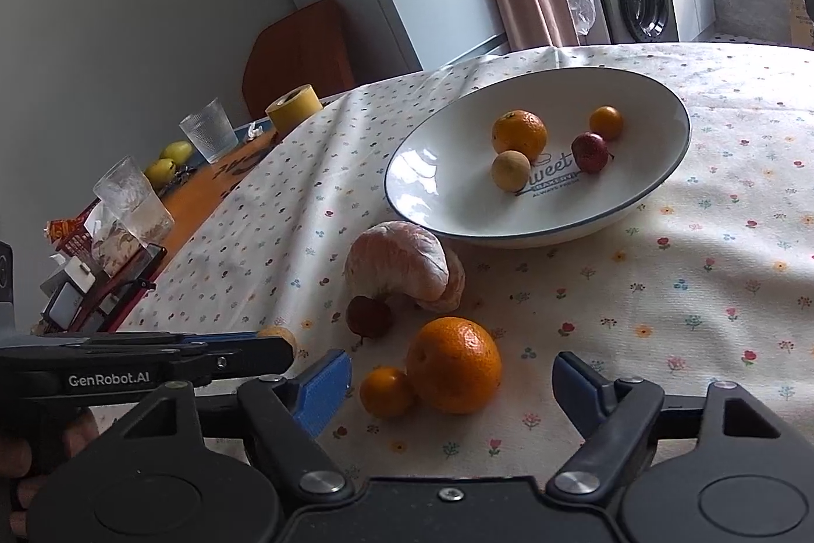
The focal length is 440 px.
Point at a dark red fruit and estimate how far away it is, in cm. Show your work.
Location: (368, 315)
Edge pixels: (345, 317), (394, 317)
Span in the image = 394 − 345 = 49 px
Actual span ≈ 2.8 cm
Distance from the camera = focal length × actual span ÷ span in the image = 440 × 2.8 ÷ 49 = 25.1 cm
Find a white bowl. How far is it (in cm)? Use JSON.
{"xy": [438, 148], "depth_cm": 33.7}
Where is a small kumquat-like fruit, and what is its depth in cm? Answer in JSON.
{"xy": [606, 123], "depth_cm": 28.7}
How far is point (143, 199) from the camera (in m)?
0.486
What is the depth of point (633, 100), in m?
0.286
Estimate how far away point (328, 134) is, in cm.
52.8
